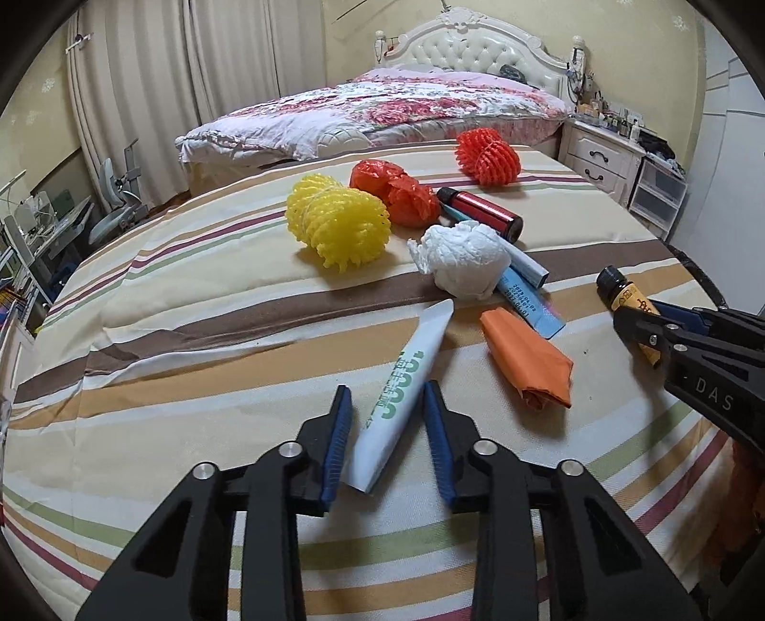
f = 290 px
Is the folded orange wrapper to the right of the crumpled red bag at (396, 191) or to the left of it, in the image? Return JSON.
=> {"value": "right"}
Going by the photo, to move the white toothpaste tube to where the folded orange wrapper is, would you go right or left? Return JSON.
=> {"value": "right"}
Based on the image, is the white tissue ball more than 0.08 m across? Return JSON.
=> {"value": false}
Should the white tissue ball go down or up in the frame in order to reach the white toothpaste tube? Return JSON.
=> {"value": "down"}
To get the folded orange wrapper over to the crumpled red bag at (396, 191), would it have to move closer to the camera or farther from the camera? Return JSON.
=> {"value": "farther"}
